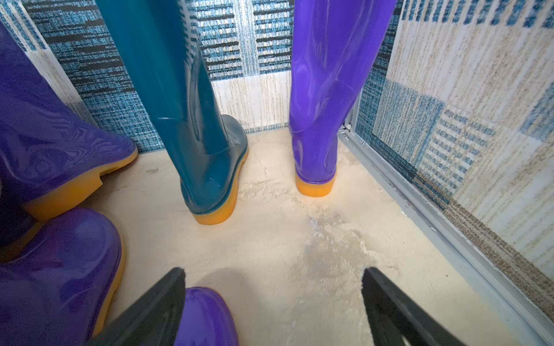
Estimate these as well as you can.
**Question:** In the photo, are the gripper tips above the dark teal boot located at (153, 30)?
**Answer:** no

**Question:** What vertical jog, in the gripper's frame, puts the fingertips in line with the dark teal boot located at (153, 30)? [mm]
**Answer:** up by 108

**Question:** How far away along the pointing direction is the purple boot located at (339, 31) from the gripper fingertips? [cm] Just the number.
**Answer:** 16.4

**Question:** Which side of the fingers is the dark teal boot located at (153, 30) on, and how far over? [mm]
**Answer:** left by 81

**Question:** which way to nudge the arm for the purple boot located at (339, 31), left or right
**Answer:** right

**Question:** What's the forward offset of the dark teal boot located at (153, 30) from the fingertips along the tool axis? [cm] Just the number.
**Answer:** 9.1

